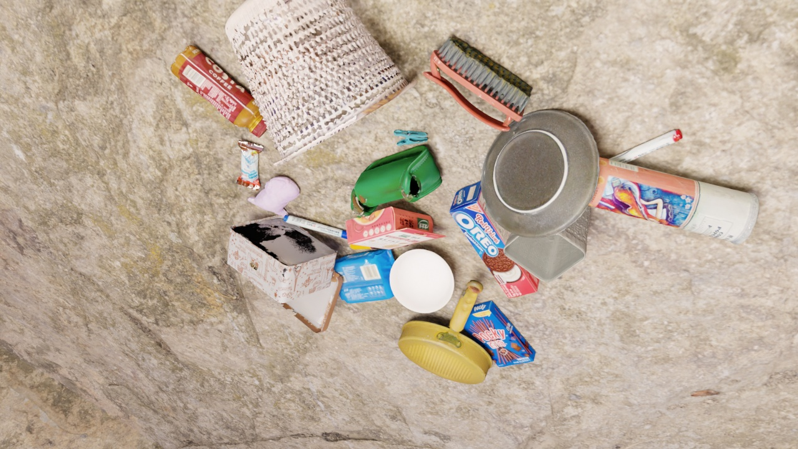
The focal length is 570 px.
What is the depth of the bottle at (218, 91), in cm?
94.1
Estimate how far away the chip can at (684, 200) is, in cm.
76.2
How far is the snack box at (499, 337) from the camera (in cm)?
112.1
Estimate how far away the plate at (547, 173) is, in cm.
77.5
